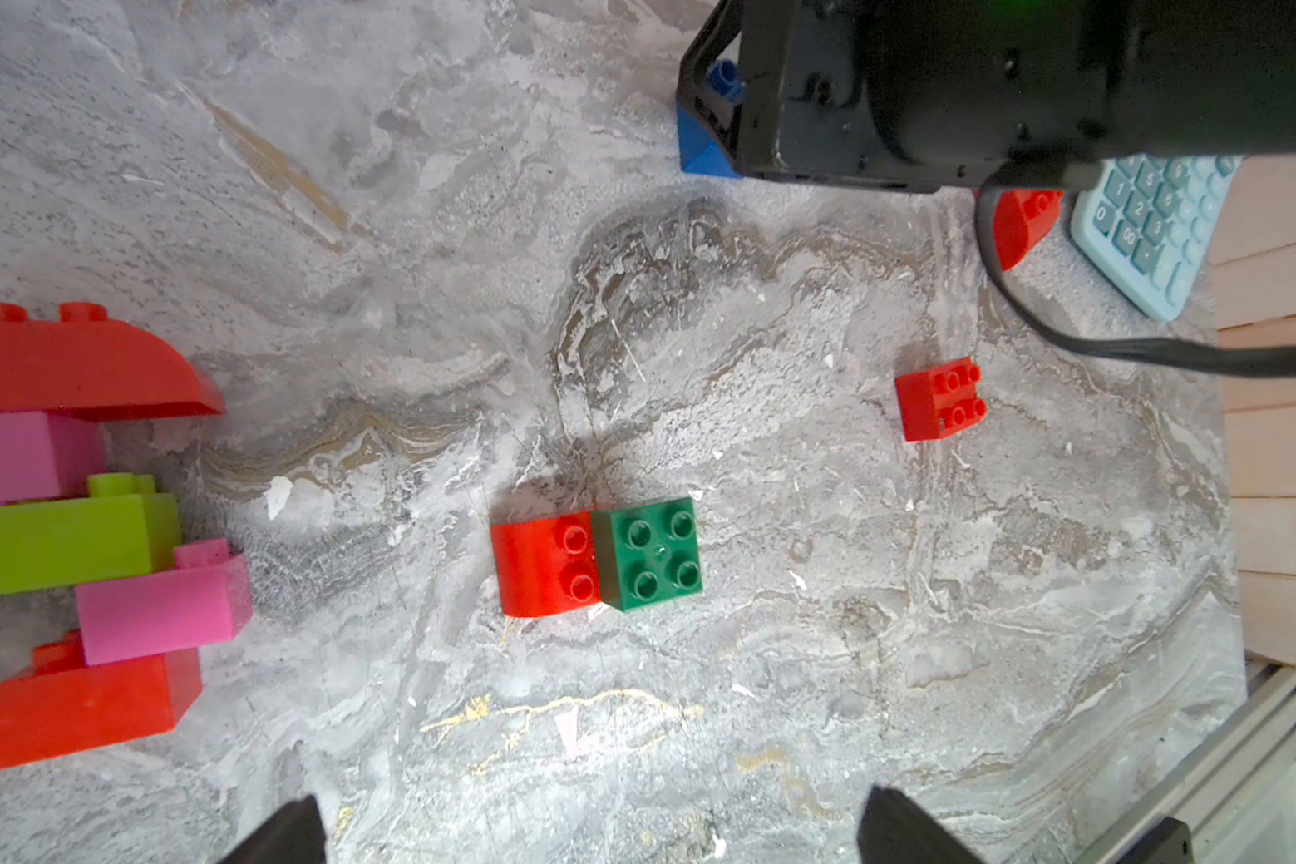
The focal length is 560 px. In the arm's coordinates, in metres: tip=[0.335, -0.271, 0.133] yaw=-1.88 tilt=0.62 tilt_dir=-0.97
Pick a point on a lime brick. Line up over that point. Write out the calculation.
Lime brick: pixel (55, 543)
Spot straight below the gripper: (464, 654)
Gap right in the picture ≈ -0.104 m
Gap up in the picture ≈ 0.042 m
Picture right, in the arm's axes = (cos(yaw), sin(yaw)) = (cos(-1.88), sin(-1.88)) = (-0.304, -0.953)
Picture up, in the arm's axes = (-sin(yaw), cos(yaw)) = (0.953, -0.304)
Move = gap right × picture right + gap up × picture up = -0.104 × (-0.304, -0.953) + 0.042 × (0.953, -0.304) = (0.072, 0.086) m
Target = tip + move = (0.335, -0.271) + (0.072, 0.086) = (0.407, -0.185) m
Length of the move = √(0.072² + 0.086²) = 0.112 m
Lined up to begin with (within 0.02 m)? 0.112 ≥ 0.02, so no
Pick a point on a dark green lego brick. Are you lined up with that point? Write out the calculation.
Dark green lego brick: pixel (648, 557)
Spot straight below the gripper: (464, 654)
Gap right in the picture ≈ 0.054 m
Gap up in the picture ≈ 0.033 m
Picture right, in the arm's axes = (cos(yaw), sin(yaw)) = (cos(-1.88), sin(-1.88)) = (-0.304, -0.953)
Picture up, in the arm's axes = (-sin(yaw), cos(yaw)) = (0.953, -0.304)
Move = gap right × picture right + gap up × picture up = 0.054 × (-0.304, -0.953) + 0.033 × (0.953, -0.304) = (0.015, -0.061) m
Target = tip + move = (0.335, -0.271) + (0.015, -0.061) = (0.350, -0.332) m
Length of the move = √(0.015² + (-0.061)²) = 0.063 m
Lined up (within 0.02 m)? 0.063 ≥ 0.02, so no
